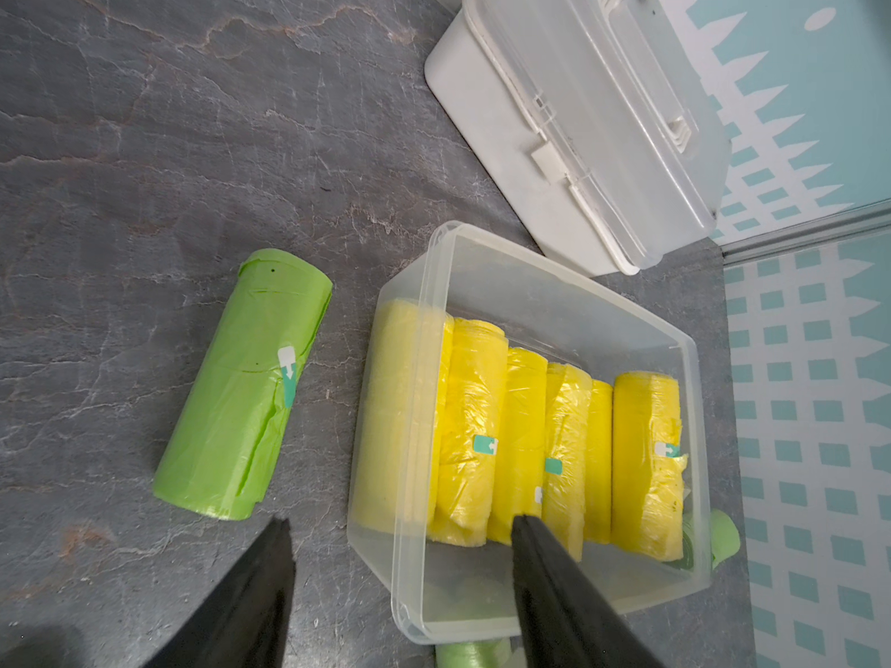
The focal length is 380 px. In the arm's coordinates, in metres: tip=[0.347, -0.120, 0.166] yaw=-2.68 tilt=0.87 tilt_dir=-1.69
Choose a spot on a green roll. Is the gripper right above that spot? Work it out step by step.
Green roll: pixel (221, 455)
Spot straight below the gripper: (274, 483)
Gap right in the image ≈ -0.026 m
Gap up in the image ≈ 0.014 m
Image right, in the arm's axes = (cos(yaw), sin(yaw)) = (cos(-2.68), sin(-2.68)) = (-0.895, -0.445)
Image up, in the arm's axes = (-sin(yaw), cos(yaw)) = (0.445, -0.895)
Move = gap right × image right + gap up × image up = -0.026 × (-0.895, -0.445) + 0.014 × (0.445, -0.895) = (0.029, -0.001) m
Target = tip + move = (0.347, -0.120) + (0.029, -0.001) = (0.376, -0.121) m
Distance to move = √(0.029² + (-0.001)²) = 0.029 m
Lined up (within 0.02 m)? 0.029 ≥ 0.02, so no
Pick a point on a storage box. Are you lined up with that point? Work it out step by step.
Storage box: pixel (526, 297)
Spot straight below the gripper: (274, 483)
Gap right in the image ≈ 0.176 m
Gap up in the image ≈ 0.114 m
Image right, in the arm's axes = (cos(yaw), sin(yaw)) = (cos(-2.68), sin(-2.68)) = (-0.895, -0.445)
Image up, in the arm's axes = (-sin(yaw), cos(yaw)) = (0.445, -0.895)
Move = gap right × image right + gap up × image up = 0.176 × (-0.895, -0.445) + 0.114 × (0.445, -0.895) = (-0.107, -0.180) m
Target = tip + move = (0.347, -0.120) + (-0.107, -0.180) = (0.240, -0.300) m
Distance to move = √((-0.107)² + (-0.180)²) = 0.209 m
Lined up (within 0.02 m)? 0.209 ≥ 0.02, so no
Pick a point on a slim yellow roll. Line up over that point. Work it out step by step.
Slim yellow roll: pixel (650, 459)
Spot straight below the gripper: (274, 483)
Gap right in the image ≈ 0.289 m
Gap up in the image ≈ -0.002 m
Image right, in the arm's axes = (cos(yaw), sin(yaw)) = (cos(-2.68), sin(-2.68)) = (-0.895, -0.445)
Image up, in the arm's axes = (-sin(yaw), cos(yaw)) = (0.445, -0.895)
Move = gap right × image right + gap up × image up = 0.289 × (-0.895, -0.445) + (-0.002) × (0.445, -0.895) = (-0.260, -0.127) m
Target = tip + move = (0.347, -0.120) + (-0.260, -0.127) = (0.087, -0.247) m
Distance to move = √((-0.260)² + (-0.127)²) = 0.289 m
Already lined up (within 0.02 m)? 0.289 ≥ 0.02, so no
